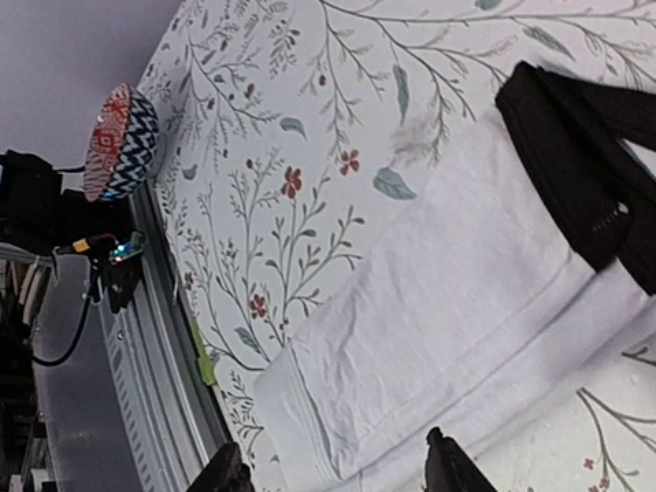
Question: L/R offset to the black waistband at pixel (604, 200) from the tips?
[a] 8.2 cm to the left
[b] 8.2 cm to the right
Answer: b

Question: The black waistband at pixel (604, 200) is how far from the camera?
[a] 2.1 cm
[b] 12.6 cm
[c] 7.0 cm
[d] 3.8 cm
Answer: b

